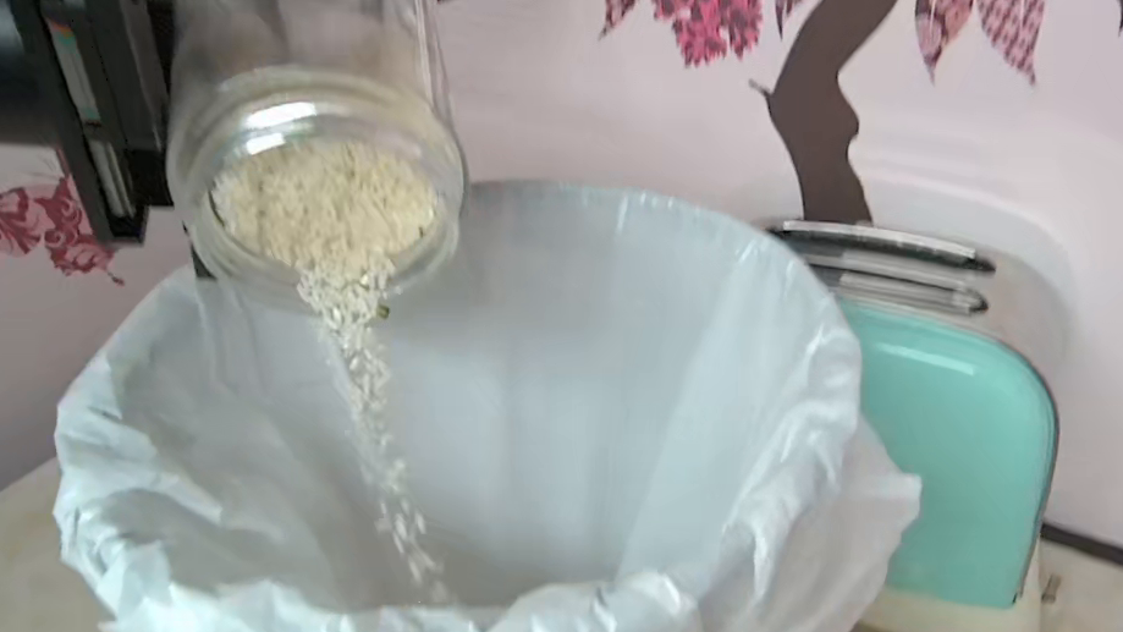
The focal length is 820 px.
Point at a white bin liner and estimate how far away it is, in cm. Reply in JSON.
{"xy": [666, 499], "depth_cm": 39.2}
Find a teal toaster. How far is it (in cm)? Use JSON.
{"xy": [951, 309], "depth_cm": 46.9}
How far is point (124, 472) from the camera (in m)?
0.241
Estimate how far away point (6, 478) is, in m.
0.721
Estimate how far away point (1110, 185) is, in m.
0.528
